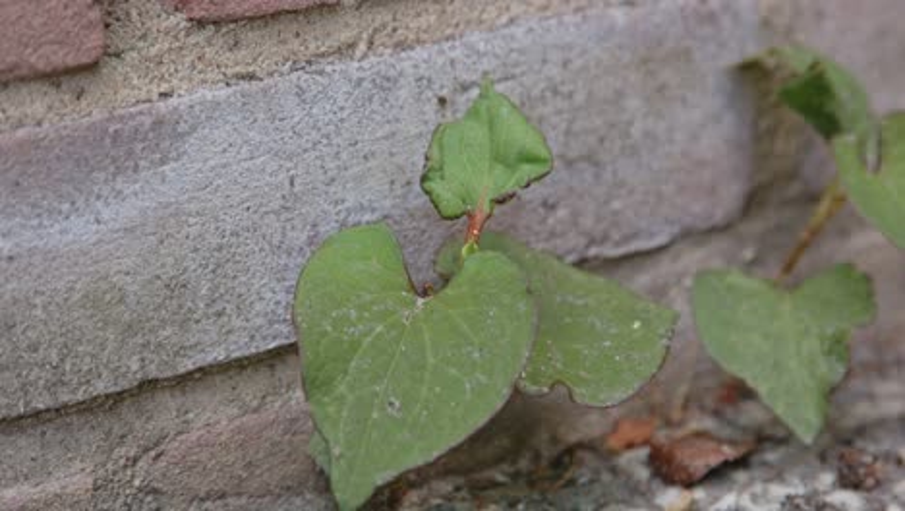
Tell me the distance from the viewpoint to the plant stem located at column 815, row 227. Reply in plain English.
The plant stem located at column 815, row 227 sits about 62.5 centimetres away.
Could you check if the spot at pixel column 426, row 51 is closer to the camera than 100 centimetres? Yes or no?
yes
Distance of the green leaf located at column 583, row 328 from the lens? Reply in plain English.
Somewhere near 54.8 centimetres.
Is the spot at pixel column 24, row 155 at a shallower depth than the spot at pixel column 569, row 22? Yes or no?
yes
Depth to the dead leaf located at column 693, row 457, please. Reply in plain English.
I'd say 59.0 centimetres.
How far away from the viewer does the spot at pixel column 660, row 90 sit? Reply in plain English.
Roughly 60.5 centimetres from the viewpoint.
how far between the plant stem located at column 815, row 227 and the green leaf located at column 583, row 328
Reply in plain English.
I'd say 11.6 centimetres.
